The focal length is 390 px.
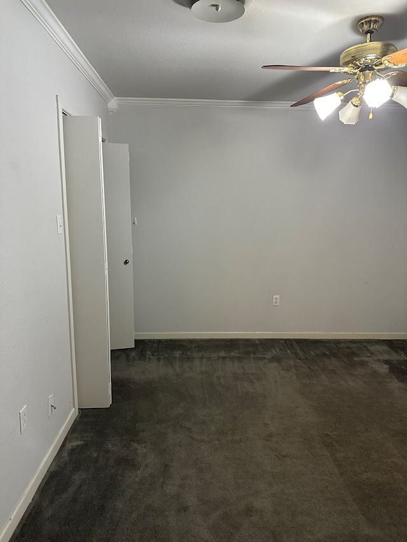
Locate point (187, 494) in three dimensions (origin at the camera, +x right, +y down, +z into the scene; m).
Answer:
(-0.08, 1.16, 2.03)

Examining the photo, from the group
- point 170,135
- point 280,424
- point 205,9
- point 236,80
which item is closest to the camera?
point 205,9

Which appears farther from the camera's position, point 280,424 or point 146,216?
point 146,216

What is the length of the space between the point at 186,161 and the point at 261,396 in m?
2.41

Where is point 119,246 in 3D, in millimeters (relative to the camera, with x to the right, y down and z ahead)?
(-819, -237, 3824)

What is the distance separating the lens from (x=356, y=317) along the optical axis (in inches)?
171

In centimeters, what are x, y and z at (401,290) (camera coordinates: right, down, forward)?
(218, 21, 430)

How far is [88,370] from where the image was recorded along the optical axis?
2793 millimetres

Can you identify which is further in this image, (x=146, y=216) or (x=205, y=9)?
(x=146, y=216)

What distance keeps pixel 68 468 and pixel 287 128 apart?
3.57 meters

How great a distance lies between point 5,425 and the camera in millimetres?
1714

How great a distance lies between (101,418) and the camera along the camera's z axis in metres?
2.72

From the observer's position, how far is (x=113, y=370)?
11.5 ft

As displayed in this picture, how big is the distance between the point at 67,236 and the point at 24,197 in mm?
680

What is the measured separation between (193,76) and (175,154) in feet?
3.09

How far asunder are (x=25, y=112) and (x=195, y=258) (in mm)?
2499

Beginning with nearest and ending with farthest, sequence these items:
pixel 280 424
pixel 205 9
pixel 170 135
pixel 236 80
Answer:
1. pixel 205 9
2. pixel 280 424
3. pixel 236 80
4. pixel 170 135

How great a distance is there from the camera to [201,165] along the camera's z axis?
4.05m

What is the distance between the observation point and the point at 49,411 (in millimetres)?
2252

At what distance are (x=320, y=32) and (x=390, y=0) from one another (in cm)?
46

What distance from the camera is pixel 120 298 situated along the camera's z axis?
12.8 ft

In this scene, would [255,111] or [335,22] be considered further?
[255,111]

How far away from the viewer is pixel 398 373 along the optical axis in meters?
3.47
